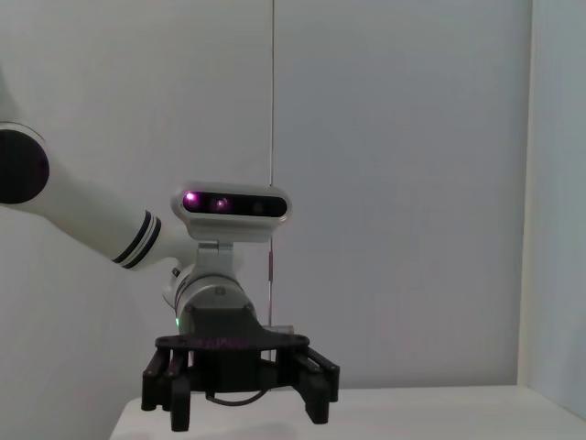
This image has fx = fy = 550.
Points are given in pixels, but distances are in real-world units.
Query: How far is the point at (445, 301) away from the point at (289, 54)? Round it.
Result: Straight-line distance, the point at (445, 301) to the point at (289, 54): 42 cm.
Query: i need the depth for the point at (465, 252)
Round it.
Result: Relative to the camera, the point at (465, 252) sits at a depth of 82 cm.
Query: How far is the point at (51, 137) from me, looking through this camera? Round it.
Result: In camera coordinates, the point at (51, 137) has a depth of 71 cm.
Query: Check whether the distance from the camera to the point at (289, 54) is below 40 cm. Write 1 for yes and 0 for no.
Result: 0
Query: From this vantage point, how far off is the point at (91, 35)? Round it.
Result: The distance between the lens and the point at (91, 35) is 72 cm.
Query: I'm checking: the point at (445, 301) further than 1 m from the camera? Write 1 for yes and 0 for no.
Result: 0
